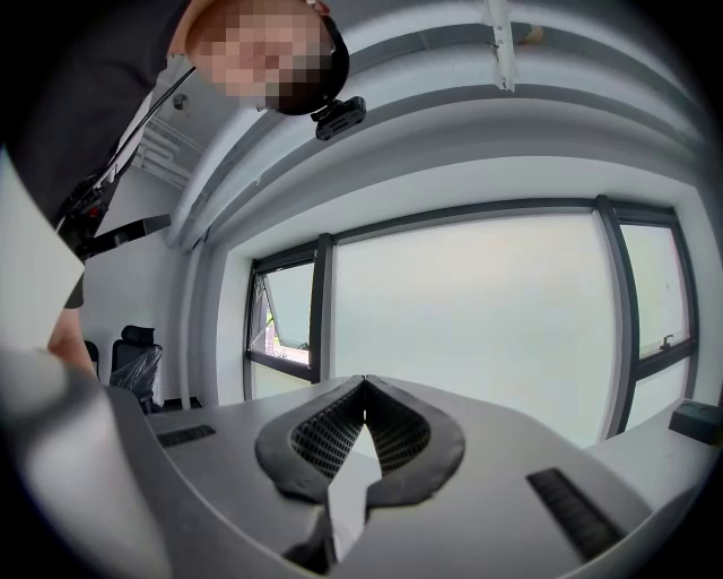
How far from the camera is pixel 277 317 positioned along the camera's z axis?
60.76 inches

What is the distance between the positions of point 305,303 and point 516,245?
1.393 metres

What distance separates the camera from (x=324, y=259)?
3.357 ft

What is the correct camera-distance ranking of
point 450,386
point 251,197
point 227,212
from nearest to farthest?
point 450,386
point 251,197
point 227,212

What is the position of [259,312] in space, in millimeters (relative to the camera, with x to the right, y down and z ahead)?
(-981, 216, 1452)

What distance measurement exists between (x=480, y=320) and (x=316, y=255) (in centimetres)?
97.9

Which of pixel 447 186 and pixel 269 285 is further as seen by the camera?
pixel 269 285

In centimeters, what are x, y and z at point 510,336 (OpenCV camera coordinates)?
(64.3, 20.6, 60.5)

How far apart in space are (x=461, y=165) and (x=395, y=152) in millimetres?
283

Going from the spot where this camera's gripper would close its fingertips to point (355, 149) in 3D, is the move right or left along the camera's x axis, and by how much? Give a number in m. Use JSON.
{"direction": "left", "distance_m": 0.034}

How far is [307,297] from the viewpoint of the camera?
127.9 cm

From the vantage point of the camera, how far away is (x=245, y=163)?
64.3cm

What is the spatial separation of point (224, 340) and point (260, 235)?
0.922 m

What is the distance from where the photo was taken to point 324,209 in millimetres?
797

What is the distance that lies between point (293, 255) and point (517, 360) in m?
1.481

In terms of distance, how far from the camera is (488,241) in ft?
2.319

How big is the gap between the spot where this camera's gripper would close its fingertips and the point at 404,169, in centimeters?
72.1

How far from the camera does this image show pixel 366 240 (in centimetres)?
101.8

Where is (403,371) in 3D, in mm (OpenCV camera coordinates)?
(200, 410, 798)

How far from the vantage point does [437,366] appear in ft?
2.394

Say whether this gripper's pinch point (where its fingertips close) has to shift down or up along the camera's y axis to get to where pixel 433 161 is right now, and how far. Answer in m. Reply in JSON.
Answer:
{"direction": "up", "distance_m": 0.533}

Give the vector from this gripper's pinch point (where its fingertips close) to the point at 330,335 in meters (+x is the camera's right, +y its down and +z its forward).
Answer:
(-0.192, 0.219, 0.881)

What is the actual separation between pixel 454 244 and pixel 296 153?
96.0 cm

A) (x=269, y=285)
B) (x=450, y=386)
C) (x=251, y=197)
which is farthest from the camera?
(x=269, y=285)

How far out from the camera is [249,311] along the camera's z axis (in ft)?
4.498

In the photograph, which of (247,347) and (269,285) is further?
(269,285)
